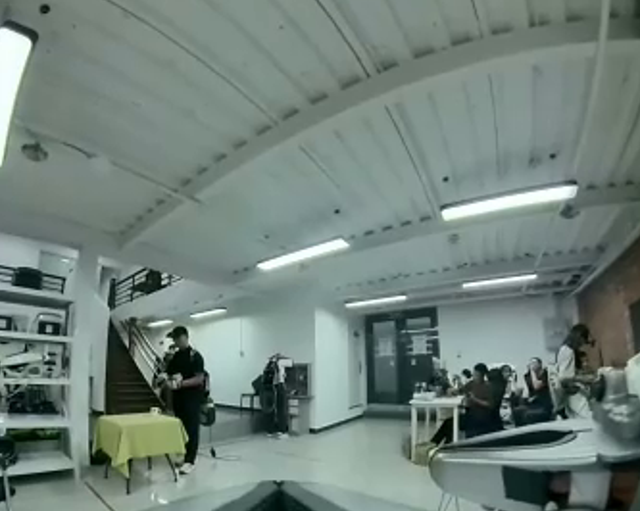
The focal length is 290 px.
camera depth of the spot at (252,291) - 560 cm
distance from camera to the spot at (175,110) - 195 cm
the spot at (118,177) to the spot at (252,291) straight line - 352 cm
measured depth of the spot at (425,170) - 277 cm
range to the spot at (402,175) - 287 cm
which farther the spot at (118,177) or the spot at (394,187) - the spot at (394,187)
